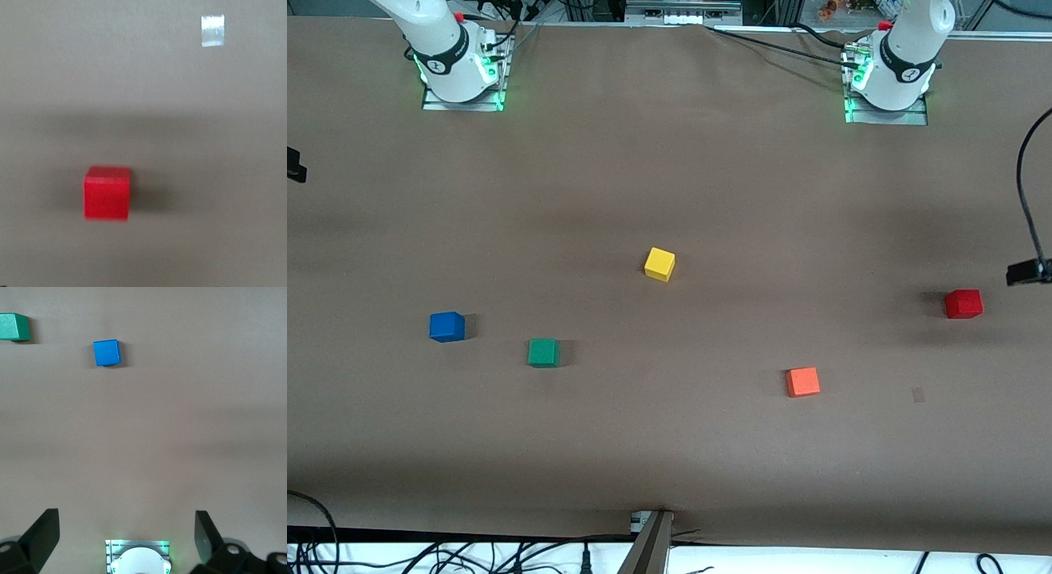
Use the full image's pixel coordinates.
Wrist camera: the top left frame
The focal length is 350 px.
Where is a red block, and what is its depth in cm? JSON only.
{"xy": [109, 193], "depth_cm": 36.4}
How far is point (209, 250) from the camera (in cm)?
43.0
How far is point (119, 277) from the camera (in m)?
0.445
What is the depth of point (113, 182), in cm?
36.2
